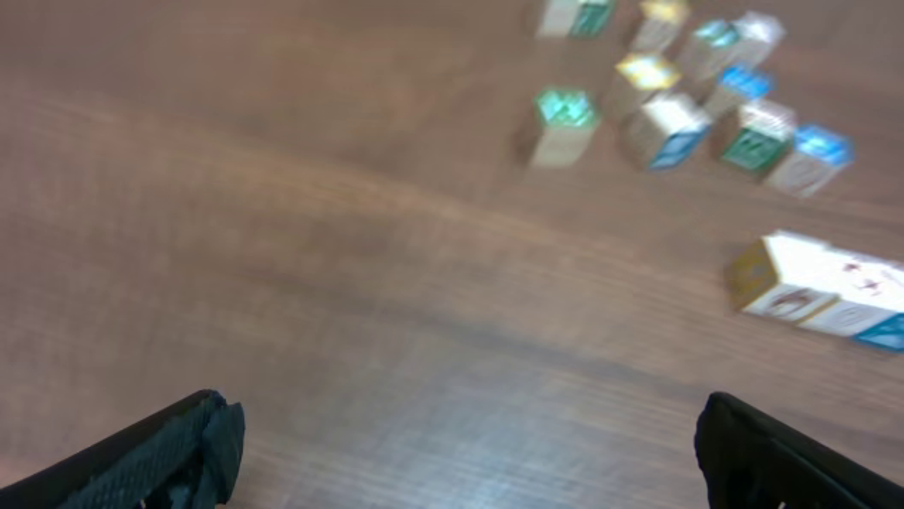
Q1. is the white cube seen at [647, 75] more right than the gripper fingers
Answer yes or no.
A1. yes

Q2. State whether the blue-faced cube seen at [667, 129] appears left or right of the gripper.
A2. right

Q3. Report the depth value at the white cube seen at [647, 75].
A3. about 11.8 inches

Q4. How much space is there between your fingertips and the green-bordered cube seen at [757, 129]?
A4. about 11.8 inches

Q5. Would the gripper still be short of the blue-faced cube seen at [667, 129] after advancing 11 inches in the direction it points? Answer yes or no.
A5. no

